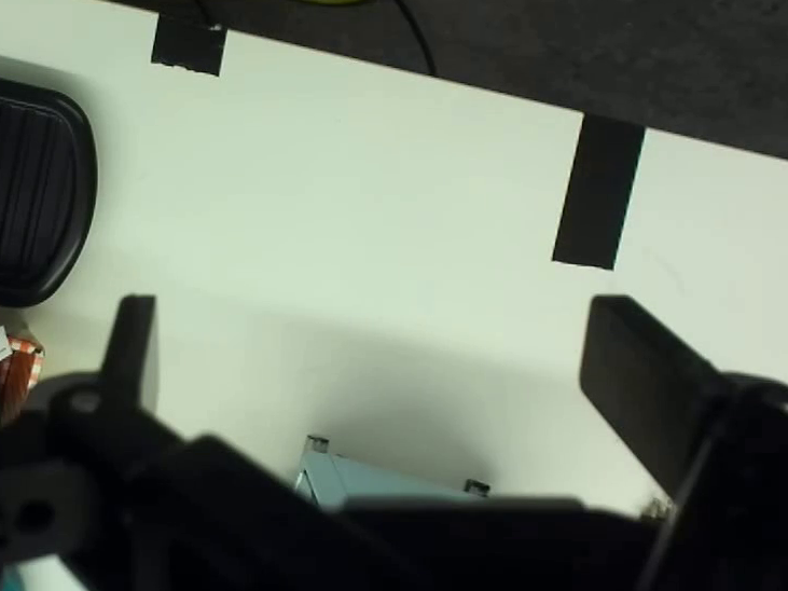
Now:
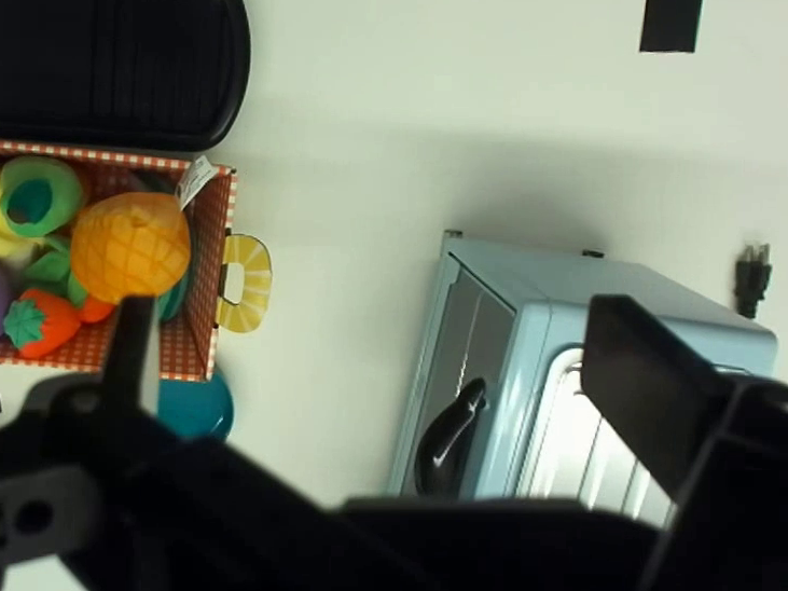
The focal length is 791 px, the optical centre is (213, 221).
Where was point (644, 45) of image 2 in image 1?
[556, 254]
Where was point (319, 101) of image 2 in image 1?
[176, 265]
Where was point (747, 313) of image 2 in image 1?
hidden
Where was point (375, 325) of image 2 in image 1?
hidden
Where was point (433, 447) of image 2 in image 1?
out of view
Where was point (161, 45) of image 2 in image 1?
out of view
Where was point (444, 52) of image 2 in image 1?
[328, 229]
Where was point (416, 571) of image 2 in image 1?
on the gripper
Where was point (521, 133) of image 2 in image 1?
[407, 334]
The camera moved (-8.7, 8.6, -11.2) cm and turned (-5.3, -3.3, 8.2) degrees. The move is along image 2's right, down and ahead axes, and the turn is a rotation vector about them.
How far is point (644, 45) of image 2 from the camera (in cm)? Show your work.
In image 1: (556, 254)
Lens distortion: small
With the camera's turn undone = (556, 254) rotated by (5.3, 3.3, -8.2) degrees = (609, 127)
Parallax in y = 127 − 45 = 82 px
Pixels from centre = 127 − 221 = -94 px
Depth = (focal length × move down − pixels from centre × move ahead) / parallax = (791 × 8.6 − (-94) × (-11.2)) / 82 = (6802.6 − 1052.8) / 82 = 5749.8 / 82 = 70.1 cm
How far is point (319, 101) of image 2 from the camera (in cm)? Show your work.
In image 1: (176, 265)
Lens distortion: small
With the camera's turn undone = (176, 265) rotated by (5.3, 3.3, -8.2) degrees = (223, 194)
Parallax in x = 223 − 319 = -96 px
Pixels from centre = 223 − 213 = 10 px
Depth = (focal length × move right − pixels from centre × move ahead) / parallax = (791 × (-8.7) − 10 × (-11.2)) / (-96) = (-6881.7 − (-112)) / (-96) = -6769.7 / (-96) = 70.5 cm
